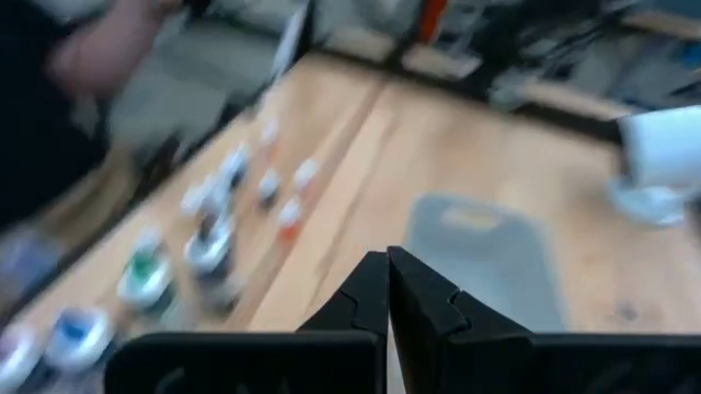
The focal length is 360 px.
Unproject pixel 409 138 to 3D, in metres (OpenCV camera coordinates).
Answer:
(0.092, -0.098, 0.578)

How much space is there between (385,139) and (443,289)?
0.504 meters

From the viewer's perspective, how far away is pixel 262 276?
0.370 metres

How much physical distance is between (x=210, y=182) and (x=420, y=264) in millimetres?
353

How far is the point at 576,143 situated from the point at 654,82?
9.519ft

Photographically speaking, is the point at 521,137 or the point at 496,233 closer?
the point at 496,233

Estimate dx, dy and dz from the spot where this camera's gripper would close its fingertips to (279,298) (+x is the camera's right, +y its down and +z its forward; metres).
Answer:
(-0.082, 0.080, 0.245)

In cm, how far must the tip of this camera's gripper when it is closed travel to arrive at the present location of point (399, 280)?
2.4

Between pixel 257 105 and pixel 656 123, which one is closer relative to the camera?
pixel 656 123

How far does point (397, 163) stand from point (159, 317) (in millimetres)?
367

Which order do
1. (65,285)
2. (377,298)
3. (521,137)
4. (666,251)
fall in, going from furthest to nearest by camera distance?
(521,137) > (666,251) > (65,285) > (377,298)

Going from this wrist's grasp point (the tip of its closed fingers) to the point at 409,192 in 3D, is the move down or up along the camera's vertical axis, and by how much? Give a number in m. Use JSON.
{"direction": "up", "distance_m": 0.028}

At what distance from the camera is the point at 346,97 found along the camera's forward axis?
2.093 feet

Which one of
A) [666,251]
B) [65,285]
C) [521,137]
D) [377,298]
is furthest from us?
[521,137]

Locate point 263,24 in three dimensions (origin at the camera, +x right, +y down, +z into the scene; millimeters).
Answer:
(-187, -369, 749)

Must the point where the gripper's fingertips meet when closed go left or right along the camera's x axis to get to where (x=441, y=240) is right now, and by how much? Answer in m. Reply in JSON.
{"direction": "right", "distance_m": 0.093}

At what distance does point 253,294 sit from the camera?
354 mm

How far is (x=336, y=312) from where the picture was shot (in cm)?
6.6

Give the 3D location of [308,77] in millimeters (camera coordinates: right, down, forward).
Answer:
(-83, -231, 673)

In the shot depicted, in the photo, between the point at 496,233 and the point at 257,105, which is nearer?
the point at 496,233

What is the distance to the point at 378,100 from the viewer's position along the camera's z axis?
2.132 ft

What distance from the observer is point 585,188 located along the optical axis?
0.550 meters

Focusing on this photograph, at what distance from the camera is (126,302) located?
330 millimetres

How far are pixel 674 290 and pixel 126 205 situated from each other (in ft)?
2.175

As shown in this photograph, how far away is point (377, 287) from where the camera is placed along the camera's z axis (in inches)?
3.04

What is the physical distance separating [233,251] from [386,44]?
595mm

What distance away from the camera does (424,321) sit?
69 millimetres
